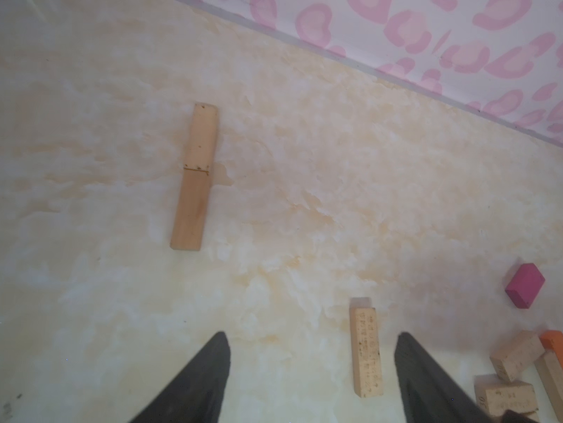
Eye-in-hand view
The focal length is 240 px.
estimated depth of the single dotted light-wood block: 24.2 cm
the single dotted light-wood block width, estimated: 2.9 cm
